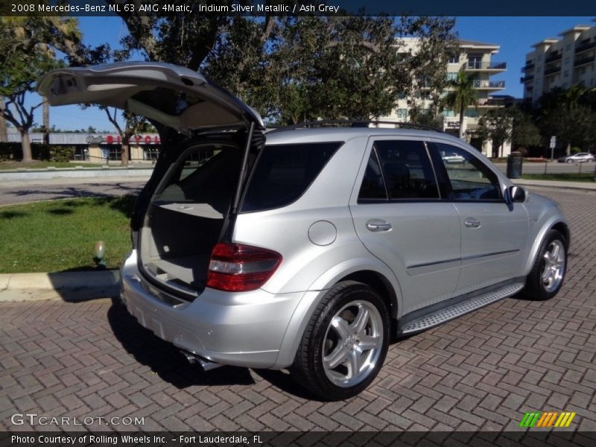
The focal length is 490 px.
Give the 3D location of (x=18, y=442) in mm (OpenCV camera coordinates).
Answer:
(-1628, 1280, 2854)

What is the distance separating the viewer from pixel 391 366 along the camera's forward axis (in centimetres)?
375

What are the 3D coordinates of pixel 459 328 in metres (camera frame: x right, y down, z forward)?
(1.49, 0.97, 4.52)

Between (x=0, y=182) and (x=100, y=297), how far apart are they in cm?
2025

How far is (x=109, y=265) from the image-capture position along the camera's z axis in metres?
6.38

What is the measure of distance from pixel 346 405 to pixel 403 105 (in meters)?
54.6

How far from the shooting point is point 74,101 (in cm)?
332

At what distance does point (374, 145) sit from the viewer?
3.56 m

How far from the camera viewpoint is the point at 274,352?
9.47 feet

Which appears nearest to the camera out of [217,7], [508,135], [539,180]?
[217,7]

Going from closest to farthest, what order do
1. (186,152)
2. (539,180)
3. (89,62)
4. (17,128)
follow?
(186,152)
(89,62)
(539,180)
(17,128)

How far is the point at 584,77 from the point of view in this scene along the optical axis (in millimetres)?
78438

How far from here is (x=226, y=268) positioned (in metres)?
2.86

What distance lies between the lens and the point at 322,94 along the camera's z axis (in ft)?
30.5

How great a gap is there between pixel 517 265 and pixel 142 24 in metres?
6.82

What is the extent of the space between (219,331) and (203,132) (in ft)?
5.25

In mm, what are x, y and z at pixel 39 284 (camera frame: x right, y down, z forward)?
(-2946, 691, 5566)

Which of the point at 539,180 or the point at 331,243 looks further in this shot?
the point at 539,180

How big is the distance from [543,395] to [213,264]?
2.37 meters

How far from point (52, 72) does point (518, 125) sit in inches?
2722

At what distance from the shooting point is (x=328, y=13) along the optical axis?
877 cm

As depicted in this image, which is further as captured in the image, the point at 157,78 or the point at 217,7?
the point at 217,7

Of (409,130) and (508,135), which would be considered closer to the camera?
(409,130)
